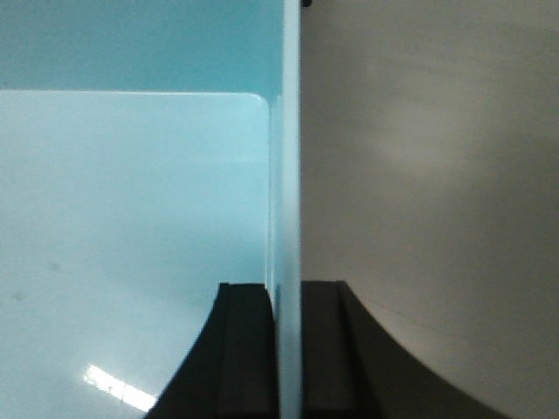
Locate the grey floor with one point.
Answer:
[436, 174]

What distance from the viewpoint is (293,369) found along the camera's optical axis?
85mm

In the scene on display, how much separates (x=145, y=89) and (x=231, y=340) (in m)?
0.174

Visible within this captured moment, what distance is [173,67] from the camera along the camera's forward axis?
22.0 centimetres

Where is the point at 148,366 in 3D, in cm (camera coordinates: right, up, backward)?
(-6.1, -8.0, -20.3)

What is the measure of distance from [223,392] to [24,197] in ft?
0.601

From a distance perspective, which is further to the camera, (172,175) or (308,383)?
(172,175)

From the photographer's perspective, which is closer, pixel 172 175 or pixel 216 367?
pixel 216 367

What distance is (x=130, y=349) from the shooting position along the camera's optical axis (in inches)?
8.00

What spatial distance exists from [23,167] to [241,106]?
11.1cm

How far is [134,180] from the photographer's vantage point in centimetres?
21.4

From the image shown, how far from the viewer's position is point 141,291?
8.22 inches

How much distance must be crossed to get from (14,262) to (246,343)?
17.3 cm

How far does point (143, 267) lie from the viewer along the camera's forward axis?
0.692ft

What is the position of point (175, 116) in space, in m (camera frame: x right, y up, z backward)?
(-0.053, 0.040, -0.221)

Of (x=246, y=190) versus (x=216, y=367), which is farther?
(x=246, y=190)

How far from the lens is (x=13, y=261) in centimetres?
20.9

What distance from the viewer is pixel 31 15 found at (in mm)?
203
